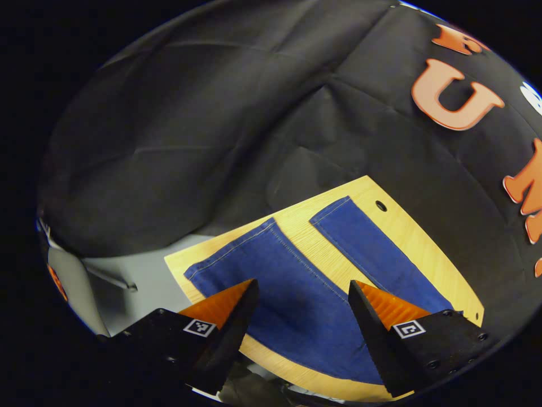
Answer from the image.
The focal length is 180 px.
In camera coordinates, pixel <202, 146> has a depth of 52cm.
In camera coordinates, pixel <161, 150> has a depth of 44cm.
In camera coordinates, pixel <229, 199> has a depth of 91cm.
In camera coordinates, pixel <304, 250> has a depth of 31cm.
